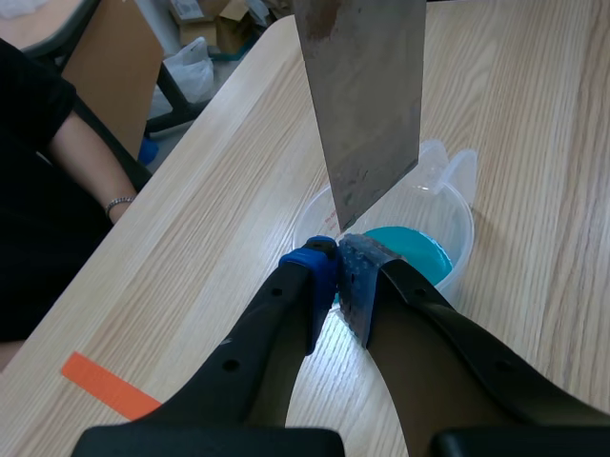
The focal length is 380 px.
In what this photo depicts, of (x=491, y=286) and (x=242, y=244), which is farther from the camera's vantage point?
(x=242, y=244)

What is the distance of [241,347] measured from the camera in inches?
2.71

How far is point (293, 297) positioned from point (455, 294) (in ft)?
0.66

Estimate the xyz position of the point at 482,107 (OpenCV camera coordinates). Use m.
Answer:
(0.163, -0.120, 0.345)

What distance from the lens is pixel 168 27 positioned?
2.02 metres

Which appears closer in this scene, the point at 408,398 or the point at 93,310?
the point at 408,398

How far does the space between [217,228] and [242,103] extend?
0.19 m

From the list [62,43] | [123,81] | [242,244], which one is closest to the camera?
[242,244]

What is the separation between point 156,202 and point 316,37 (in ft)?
1.18

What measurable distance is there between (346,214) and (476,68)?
334 millimetres

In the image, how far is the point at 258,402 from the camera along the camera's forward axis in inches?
2.40

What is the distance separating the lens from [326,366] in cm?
25.4

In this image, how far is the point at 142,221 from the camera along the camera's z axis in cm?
39.5

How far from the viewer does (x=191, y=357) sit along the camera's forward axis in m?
0.29

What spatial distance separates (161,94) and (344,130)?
2148 mm

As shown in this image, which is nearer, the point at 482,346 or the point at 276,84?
the point at 482,346

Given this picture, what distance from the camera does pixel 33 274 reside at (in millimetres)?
476

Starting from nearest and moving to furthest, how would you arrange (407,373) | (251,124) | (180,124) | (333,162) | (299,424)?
1. (407,373)
2. (333,162)
3. (299,424)
4. (251,124)
5. (180,124)

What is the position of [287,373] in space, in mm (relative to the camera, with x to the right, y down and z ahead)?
(-5, 31, 85)

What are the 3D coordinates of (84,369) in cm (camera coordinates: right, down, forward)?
(-18.7, 11.2, 31.0)

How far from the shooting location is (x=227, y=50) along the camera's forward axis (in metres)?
2.01

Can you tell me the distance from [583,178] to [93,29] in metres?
1.25

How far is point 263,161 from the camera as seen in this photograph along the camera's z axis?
391 millimetres
